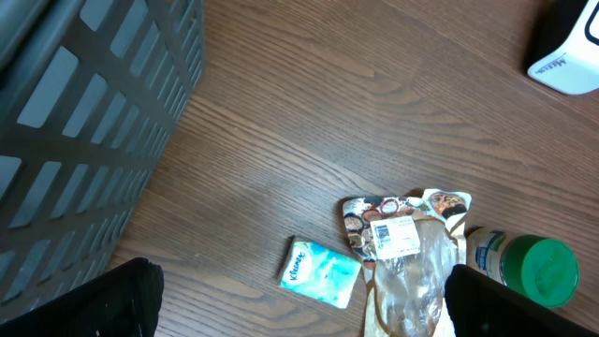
left or right from the fingertips to the green-lidded jar at column 529, row 261:
right
lateral gap from the jaws to the grey basket at column 103, row 56:
left by 7.2 centimeters
the glossy teal tissue pack at column 319, row 271 lateral position vs fingertips:
right by 2.0 centimeters
TCP to the grey basket at column 103, row 56 along tool axis:
4.8 centimeters
forward distance from the fingertips along the gripper's axis to the green-lidded jar at column 529, row 261:
15.0 centimeters
Wrist image vertical direction from the gripper's centerline for the grey basket at column 103, row 56:
up
the glossy teal tissue pack at column 319, row 271 z distance from camera:
30.9 centimeters
